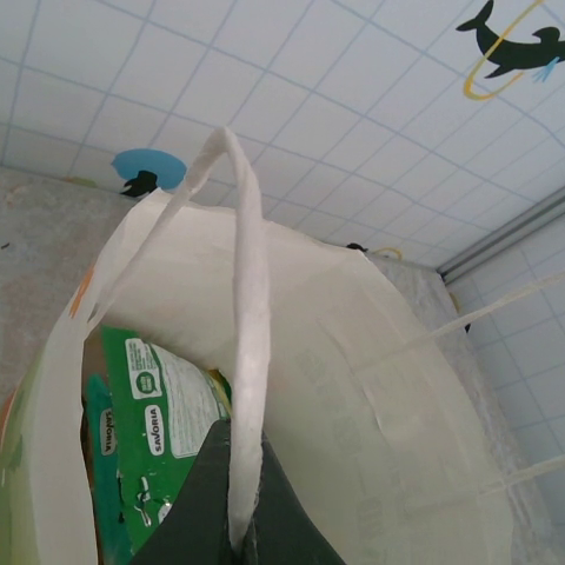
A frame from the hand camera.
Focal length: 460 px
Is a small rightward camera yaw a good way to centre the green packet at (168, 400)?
no

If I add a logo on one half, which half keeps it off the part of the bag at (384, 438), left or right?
left

